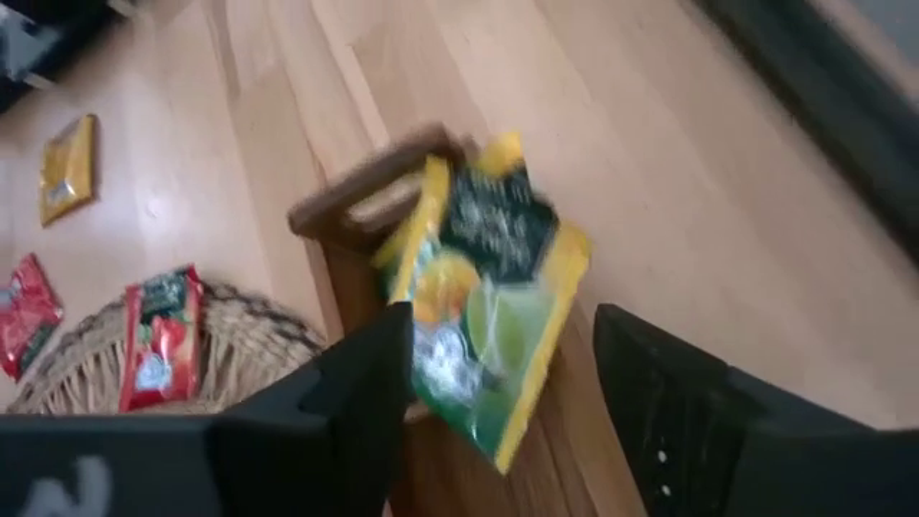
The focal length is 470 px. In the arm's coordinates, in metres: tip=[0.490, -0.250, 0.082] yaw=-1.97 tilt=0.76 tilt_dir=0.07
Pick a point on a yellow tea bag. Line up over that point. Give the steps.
Yellow tea bag: pixel (486, 293)
Where the gripper would land: (527, 343)
Gap right in the image ≈ -0.011 m
Gap up in the image ≈ 0.015 m
Image right, in the arm's axes = (cos(yaw), sin(yaw)) = (cos(-1.97), sin(-1.97)) = (-0.389, -0.921)
Image up, in the arm's axes = (-sin(yaw), cos(yaw)) = (0.921, -0.389)
Move = gap right × image right + gap up × image up = -0.011 × (-0.389, -0.921) + 0.015 × (0.921, -0.389) = (0.018, 0.004) m
Goal = tip + move = (0.490, -0.250) + (0.018, 0.004) = (0.508, -0.246) m
Distance to move = √(0.018² + 0.004²) = 0.018 m
Lined up already (within 0.02 m)? 0.018 < 0.02, so yes
